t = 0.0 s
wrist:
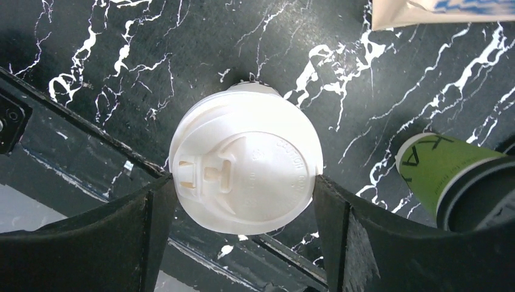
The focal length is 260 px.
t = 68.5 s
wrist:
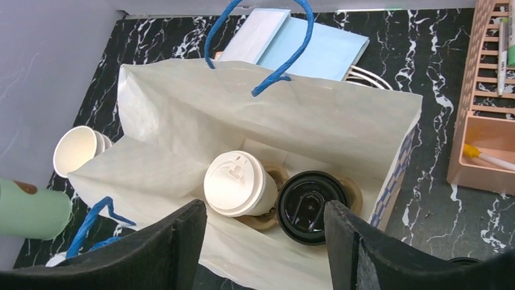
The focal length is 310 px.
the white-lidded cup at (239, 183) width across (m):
0.10
